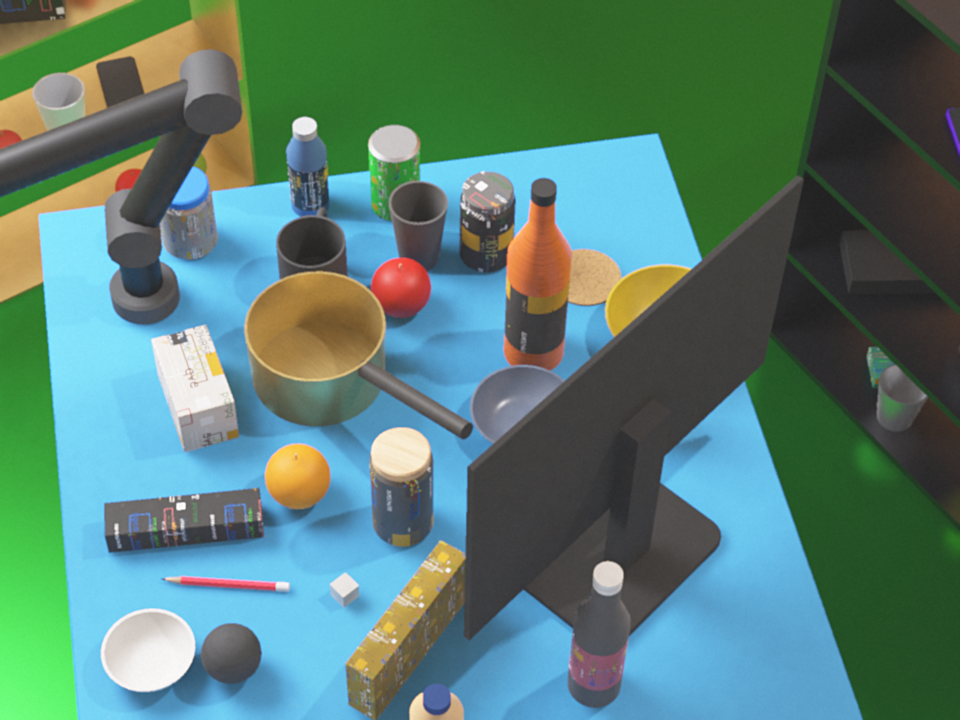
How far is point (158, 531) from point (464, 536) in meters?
0.354

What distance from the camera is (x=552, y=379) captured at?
2.396 metres

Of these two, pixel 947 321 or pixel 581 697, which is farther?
pixel 947 321

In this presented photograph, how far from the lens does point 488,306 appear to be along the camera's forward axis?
2.502 meters

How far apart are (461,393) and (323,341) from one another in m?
0.190

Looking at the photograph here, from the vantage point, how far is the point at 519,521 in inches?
77.68

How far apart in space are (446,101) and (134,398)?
1.604m

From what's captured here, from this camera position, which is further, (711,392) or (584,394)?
(711,392)

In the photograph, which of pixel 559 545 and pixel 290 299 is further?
pixel 290 299

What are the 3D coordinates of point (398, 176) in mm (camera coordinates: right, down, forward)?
(-105, -236, 2514)

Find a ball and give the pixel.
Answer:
[231,653]

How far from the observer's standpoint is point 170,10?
401.1 cm

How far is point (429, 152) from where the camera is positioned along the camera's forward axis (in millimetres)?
3777

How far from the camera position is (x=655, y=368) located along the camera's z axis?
2.024 meters

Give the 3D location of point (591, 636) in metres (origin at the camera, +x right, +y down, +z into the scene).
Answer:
(0.117, 0.289, 2.041)

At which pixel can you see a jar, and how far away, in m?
[401, 487], 2.174 m

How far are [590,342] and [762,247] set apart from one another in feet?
1.457

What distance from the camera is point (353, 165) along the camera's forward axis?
3.752m

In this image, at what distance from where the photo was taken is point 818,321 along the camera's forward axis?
11.531 ft
